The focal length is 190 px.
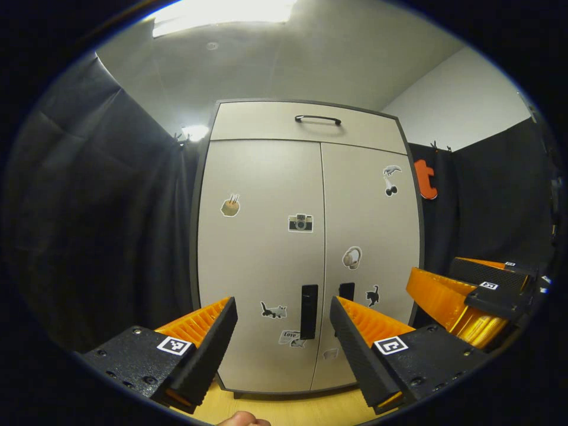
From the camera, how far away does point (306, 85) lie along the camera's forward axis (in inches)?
56.55

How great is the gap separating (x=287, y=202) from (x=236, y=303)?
9.58 inches

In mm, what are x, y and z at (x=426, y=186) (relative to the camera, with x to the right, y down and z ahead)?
(730, -160, 758)

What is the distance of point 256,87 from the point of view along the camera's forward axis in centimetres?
142.5

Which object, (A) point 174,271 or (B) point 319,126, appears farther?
(A) point 174,271

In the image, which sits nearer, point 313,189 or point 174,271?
point 313,189

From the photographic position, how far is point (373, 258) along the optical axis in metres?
0.348

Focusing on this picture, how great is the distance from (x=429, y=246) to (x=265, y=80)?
1914mm

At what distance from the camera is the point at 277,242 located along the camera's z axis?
341 millimetres

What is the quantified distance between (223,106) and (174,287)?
838mm

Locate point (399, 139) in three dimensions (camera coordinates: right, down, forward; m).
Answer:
(0.305, -0.222, 0.400)

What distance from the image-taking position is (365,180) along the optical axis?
0.374 meters

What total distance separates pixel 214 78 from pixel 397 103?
78.87 inches

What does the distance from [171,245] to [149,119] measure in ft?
2.267

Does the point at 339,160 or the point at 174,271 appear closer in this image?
the point at 339,160

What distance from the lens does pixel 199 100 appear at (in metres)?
1.459

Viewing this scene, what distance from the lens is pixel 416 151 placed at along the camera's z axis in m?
0.824

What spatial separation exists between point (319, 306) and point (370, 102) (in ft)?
7.464

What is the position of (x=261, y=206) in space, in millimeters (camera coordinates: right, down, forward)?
(-42, -14, 348)

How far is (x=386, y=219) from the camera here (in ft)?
1.192

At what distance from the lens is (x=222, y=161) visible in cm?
35.7
